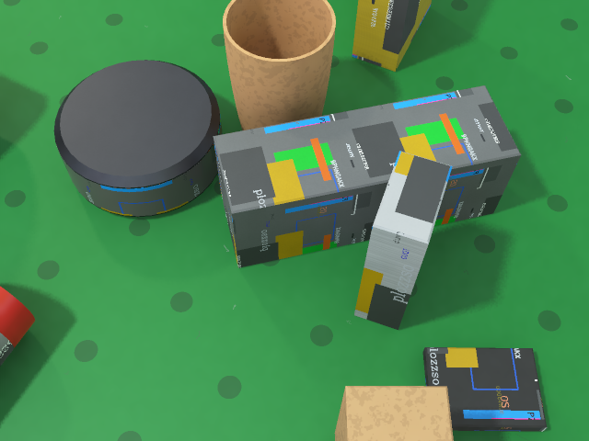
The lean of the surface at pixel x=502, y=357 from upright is 90°.
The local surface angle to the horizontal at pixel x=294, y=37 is 87°.
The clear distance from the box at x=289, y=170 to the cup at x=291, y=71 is 0.6 inches.
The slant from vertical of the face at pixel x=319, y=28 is 2°.
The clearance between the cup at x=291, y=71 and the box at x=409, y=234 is 2.8 inches.
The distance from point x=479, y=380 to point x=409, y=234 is 3.6 inches.
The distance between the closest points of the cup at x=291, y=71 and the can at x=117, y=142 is 0.4 inches.
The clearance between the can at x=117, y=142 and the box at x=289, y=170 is 0.3 inches.
